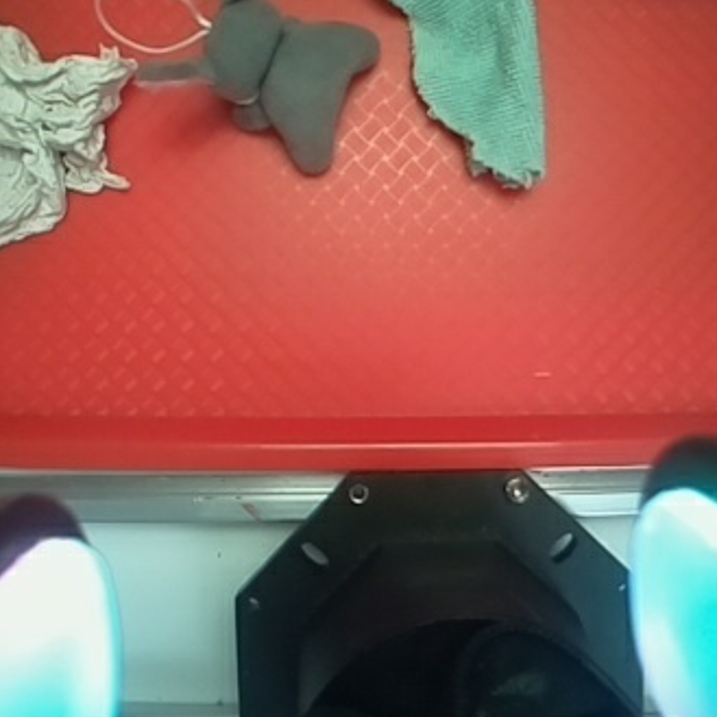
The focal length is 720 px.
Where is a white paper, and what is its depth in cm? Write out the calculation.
Location: (16, 134)
Edges: (26, 33), (26, 238)
Size in the image = 238 − 33 = 205 px
True size ≈ 7.9 cm
Depth = focal length × true size / size in the image = 720 × 7.9 / 205 = 27.7 cm
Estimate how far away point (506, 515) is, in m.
0.255
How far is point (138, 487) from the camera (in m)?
0.275
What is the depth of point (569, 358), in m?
0.278
